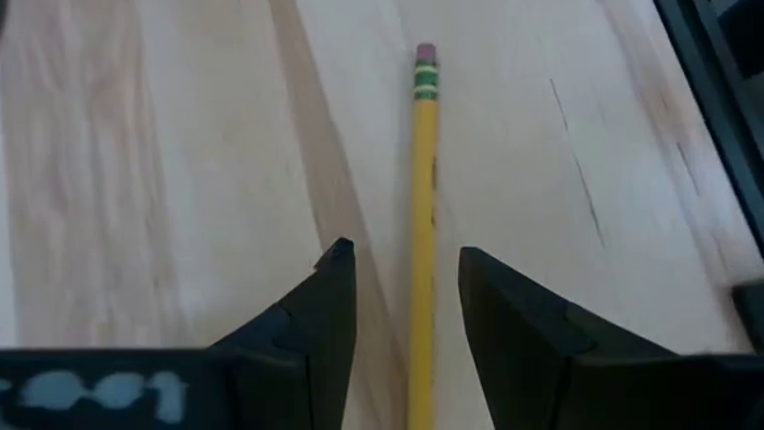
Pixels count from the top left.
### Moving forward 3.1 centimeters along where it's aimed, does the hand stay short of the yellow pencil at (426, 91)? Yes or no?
Yes

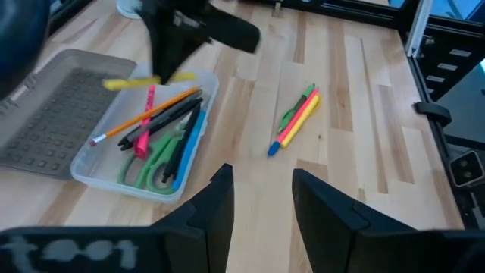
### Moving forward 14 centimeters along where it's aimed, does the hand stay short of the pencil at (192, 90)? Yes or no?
Yes

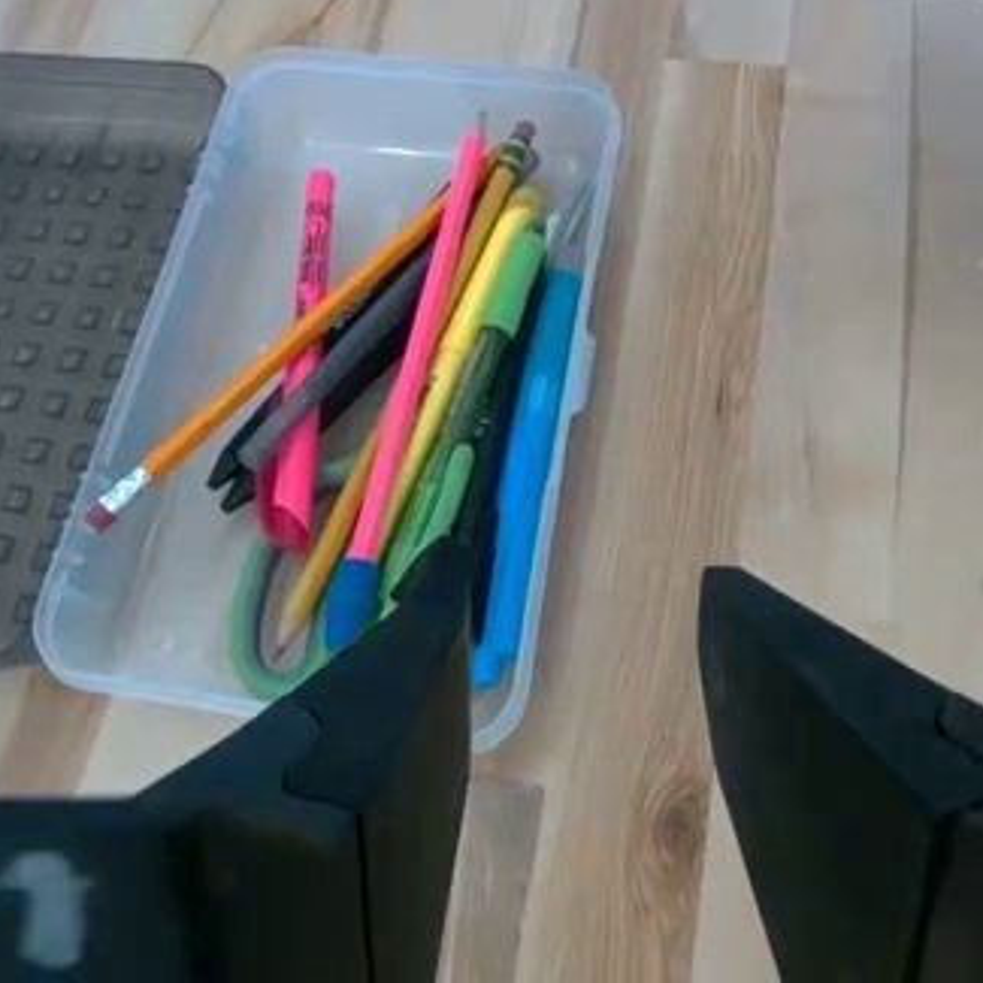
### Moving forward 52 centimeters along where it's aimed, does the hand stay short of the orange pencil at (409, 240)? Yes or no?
No

